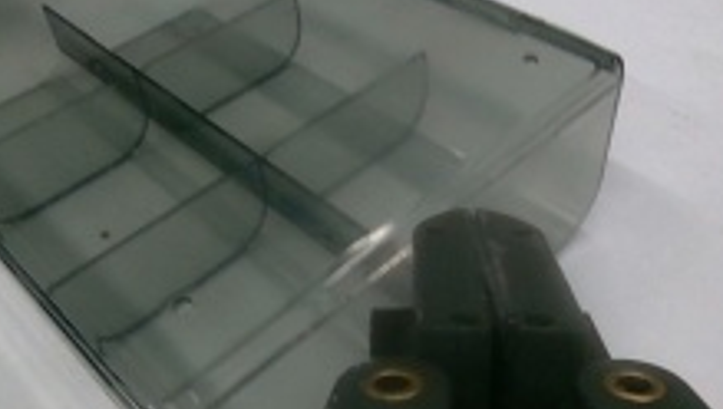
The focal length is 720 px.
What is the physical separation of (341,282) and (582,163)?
73 millimetres

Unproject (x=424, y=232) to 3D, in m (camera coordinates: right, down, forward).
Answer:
(0.009, 0.004, 0.103)

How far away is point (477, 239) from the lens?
0.099 metres

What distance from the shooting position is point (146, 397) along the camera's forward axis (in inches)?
4.19

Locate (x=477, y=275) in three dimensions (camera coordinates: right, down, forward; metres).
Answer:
(0.014, 0.009, 0.088)

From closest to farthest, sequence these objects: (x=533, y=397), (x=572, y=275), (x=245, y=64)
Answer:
1. (x=533, y=397)
2. (x=572, y=275)
3. (x=245, y=64)

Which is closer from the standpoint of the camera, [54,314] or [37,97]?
[54,314]

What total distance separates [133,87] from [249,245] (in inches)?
2.49

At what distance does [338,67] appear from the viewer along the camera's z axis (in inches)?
9.65

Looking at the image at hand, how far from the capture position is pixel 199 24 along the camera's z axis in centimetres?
28.2

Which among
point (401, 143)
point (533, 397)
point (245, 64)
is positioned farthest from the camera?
point (245, 64)

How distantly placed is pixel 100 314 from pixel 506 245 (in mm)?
116

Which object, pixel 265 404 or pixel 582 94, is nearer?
pixel 265 404

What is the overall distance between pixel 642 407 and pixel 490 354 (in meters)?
0.018

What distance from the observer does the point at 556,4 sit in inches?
10.55

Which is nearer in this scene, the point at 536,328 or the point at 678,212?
the point at 536,328

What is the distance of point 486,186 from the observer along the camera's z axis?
13.5 centimetres

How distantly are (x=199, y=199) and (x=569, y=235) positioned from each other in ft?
0.307

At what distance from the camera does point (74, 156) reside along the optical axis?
0.701 feet

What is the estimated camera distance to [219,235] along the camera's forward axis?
186 millimetres

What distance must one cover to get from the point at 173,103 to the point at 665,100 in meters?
0.148

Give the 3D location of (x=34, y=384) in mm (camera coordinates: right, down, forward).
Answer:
(-76, 42, 170)

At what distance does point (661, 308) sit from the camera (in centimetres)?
16.4
